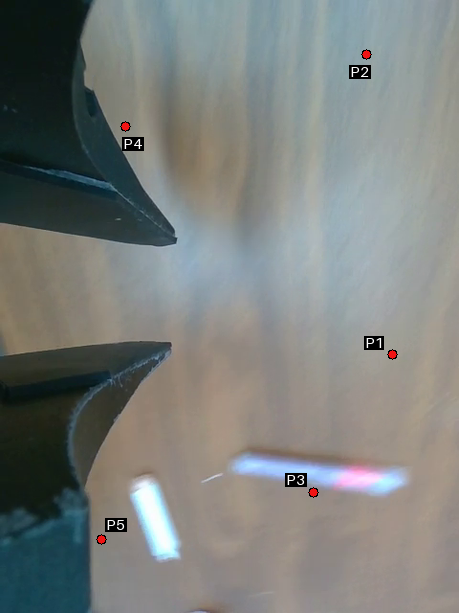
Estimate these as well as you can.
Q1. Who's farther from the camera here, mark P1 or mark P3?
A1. mark P3

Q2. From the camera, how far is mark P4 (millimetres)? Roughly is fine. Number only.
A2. 203

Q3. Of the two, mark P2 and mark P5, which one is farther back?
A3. mark P5

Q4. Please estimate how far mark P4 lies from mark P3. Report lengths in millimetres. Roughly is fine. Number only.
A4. 293

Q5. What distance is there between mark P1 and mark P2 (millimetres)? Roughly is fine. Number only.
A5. 165

